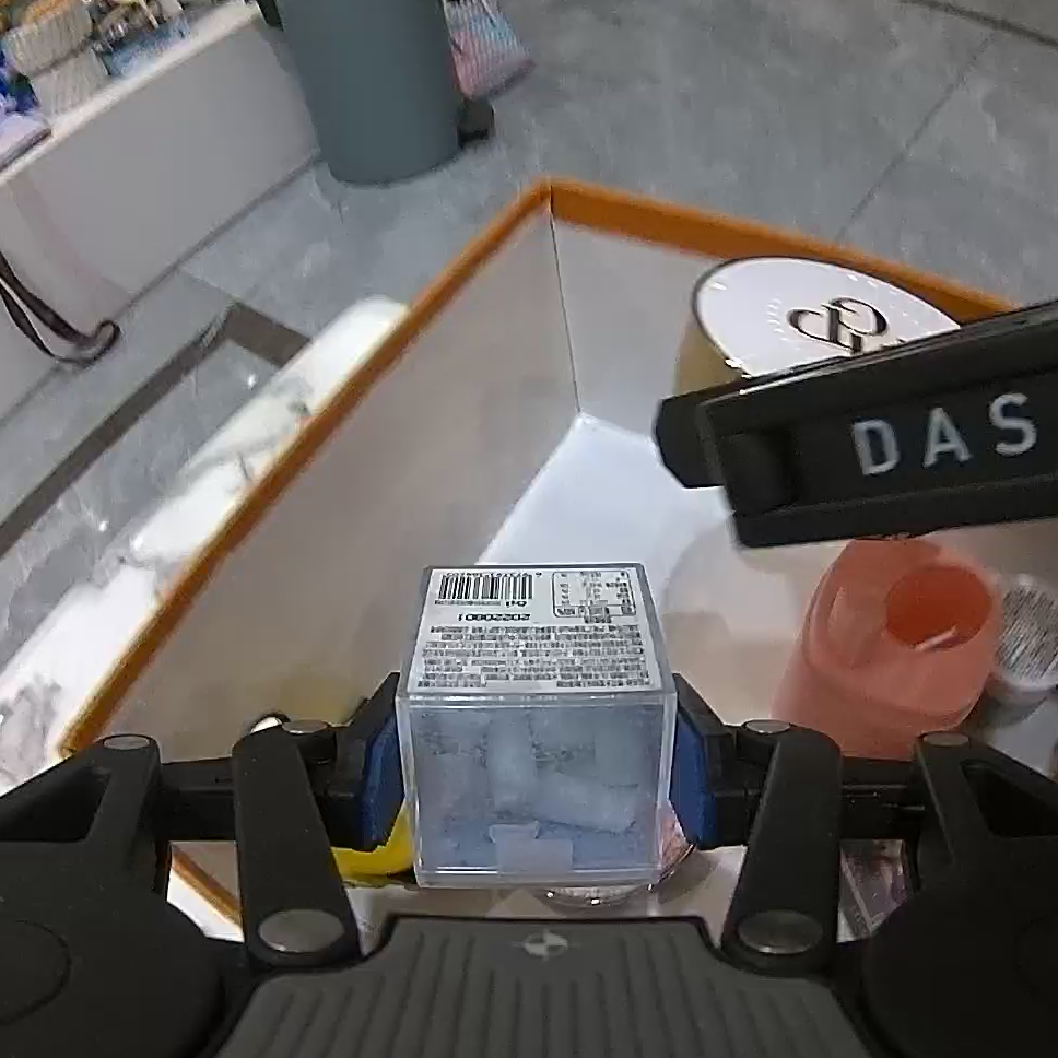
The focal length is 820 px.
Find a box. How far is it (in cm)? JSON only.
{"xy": [537, 684], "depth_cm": 12.4}
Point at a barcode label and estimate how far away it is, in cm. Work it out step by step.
Location: (475, 586)
Opposite edges: (437, 586), (532, 586)
Size in the image = 532 − 437 = 95 px
Real size ≈ 1.7 cm
Depth = focal length × real size / size in the image = 820 × 1.7 / 95 = 14.7 cm
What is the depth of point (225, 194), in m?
1.166
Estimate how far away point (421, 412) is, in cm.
22.6
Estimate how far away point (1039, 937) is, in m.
0.051
